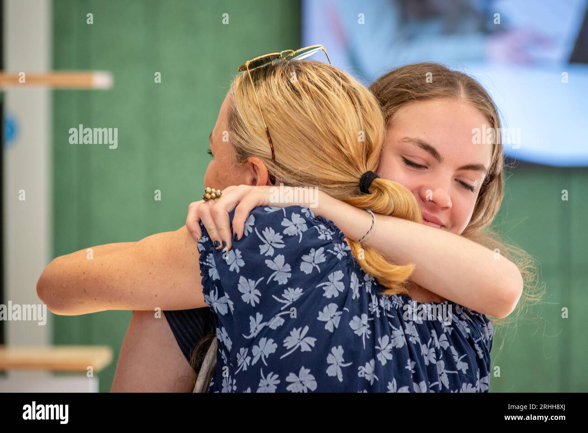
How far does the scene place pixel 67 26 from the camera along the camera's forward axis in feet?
9.14

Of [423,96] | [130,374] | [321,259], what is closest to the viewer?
[321,259]

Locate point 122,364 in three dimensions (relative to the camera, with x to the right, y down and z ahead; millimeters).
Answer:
(-293, 252, 959)

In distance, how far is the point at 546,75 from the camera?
273 cm

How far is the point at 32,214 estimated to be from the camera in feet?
9.09

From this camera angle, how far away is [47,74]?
2643 millimetres

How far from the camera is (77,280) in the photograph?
92cm

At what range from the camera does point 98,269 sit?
900 millimetres

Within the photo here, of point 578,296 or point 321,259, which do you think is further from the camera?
point 578,296

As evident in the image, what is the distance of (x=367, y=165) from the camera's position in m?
0.99

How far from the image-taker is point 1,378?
103 inches

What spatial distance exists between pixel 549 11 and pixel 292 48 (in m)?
1.26

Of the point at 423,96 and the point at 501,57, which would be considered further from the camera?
the point at 501,57

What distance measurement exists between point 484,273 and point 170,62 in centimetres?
230

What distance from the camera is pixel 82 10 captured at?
277 cm

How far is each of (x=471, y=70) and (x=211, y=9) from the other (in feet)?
4.30

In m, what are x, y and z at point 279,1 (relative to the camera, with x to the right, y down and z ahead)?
(-0.07, -1.06, 2.77)

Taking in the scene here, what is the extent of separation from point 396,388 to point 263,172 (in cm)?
40

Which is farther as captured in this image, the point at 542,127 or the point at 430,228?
the point at 542,127

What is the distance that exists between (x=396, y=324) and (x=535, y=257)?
2298 mm

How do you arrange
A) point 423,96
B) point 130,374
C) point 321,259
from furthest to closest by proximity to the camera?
point 423,96 → point 130,374 → point 321,259

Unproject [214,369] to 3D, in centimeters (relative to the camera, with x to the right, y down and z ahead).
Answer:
(-13, 25, 91)
